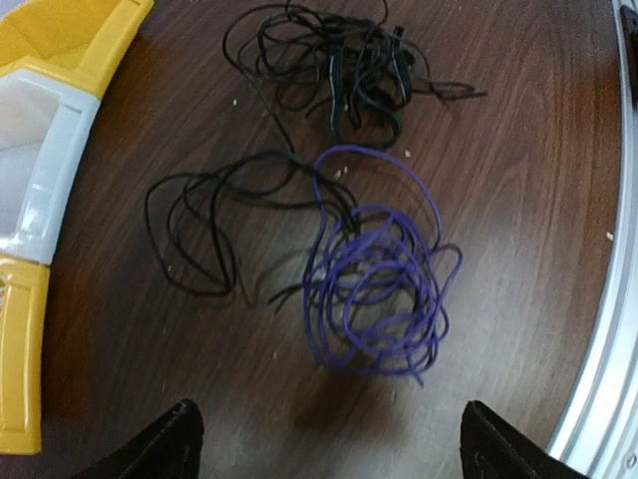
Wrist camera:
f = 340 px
Operator: Suppose a toy car drives from the small yellow bin at (74, 42) straight to the photo's left side. Does it have to cross the middle of the photo?
Robot: No.
Operator: If you covered the left half of this photo with your hand, would most of the white plastic bin at (47, 117) still be visible?
Robot: No.
